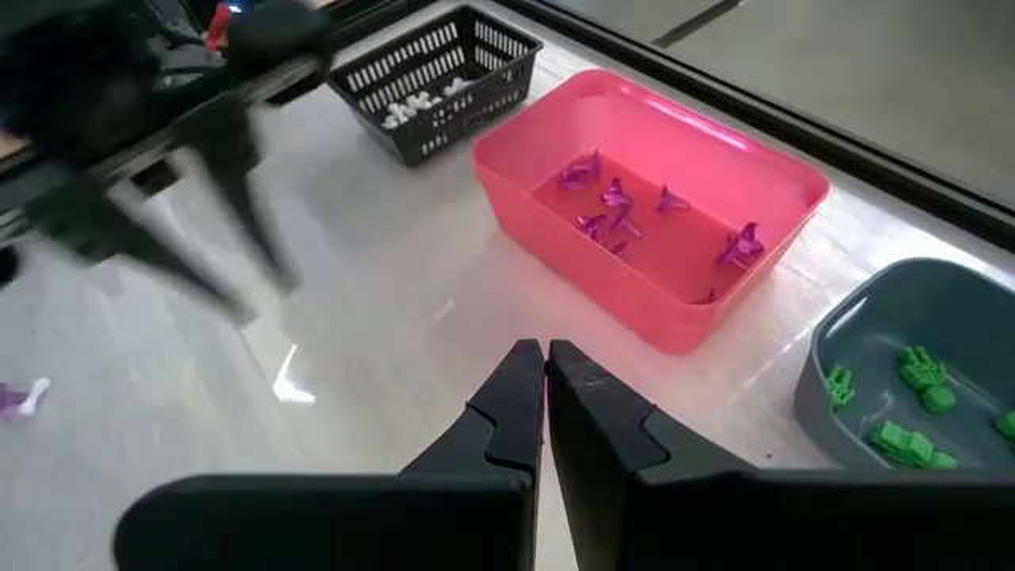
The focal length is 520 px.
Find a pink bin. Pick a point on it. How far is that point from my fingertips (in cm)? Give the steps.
Where the fingertips would meet: pixel (554, 373), depth ≈ 10.9 cm
Pink bin: pixel (651, 197), depth ≈ 37.2 cm
Ahead = object depth - fingertip depth = 37.2 - 10.9 = 26.3 cm
Right of the fingertips ≈ 9.5 cm
Down from the fingertips ≈ -8.1 cm
Distance = √(ahead² + right² + down²) = √(26.3² + 9.5² + (-8.1)²) = 29.1 cm
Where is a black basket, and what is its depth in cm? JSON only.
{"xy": [425, 72], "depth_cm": 47.6}
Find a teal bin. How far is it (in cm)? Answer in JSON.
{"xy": [912, 381], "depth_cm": 26.6}
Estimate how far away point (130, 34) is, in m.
0.19
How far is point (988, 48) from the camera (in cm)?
169.7
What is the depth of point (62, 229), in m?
0.18
